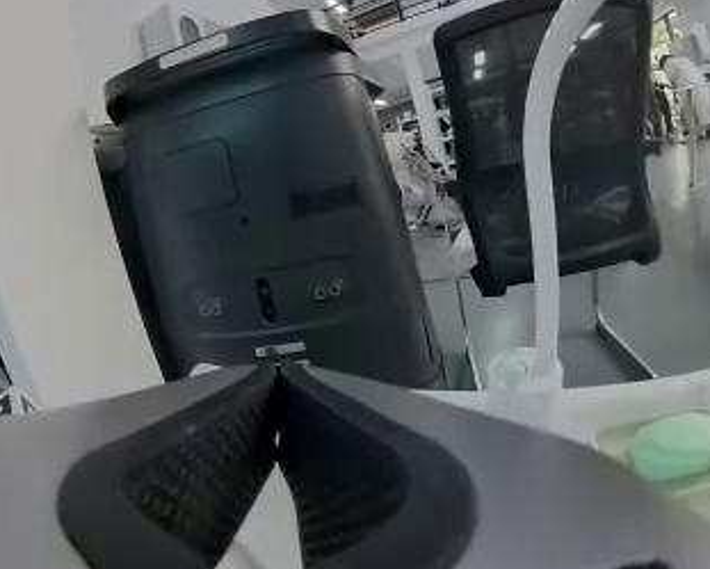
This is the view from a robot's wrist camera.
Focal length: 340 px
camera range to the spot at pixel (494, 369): 27.6 centimetres.
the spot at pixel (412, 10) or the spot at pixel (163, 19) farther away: The spot at pixel (412, 10).
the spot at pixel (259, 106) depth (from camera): 51.6 centimetres.
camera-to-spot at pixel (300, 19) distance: 43.9 centimetres.
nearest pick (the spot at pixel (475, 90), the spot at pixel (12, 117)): The spot at pixel (12, 117).
